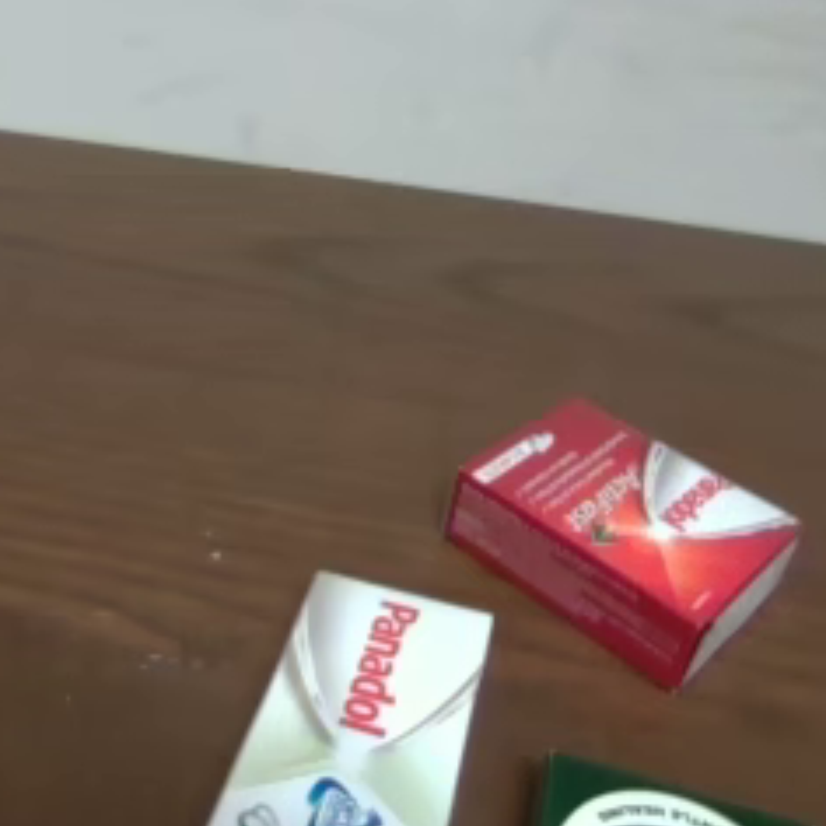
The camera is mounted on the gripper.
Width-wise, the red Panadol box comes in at 9 centimeters.
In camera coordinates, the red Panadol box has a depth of 34 centimeters.
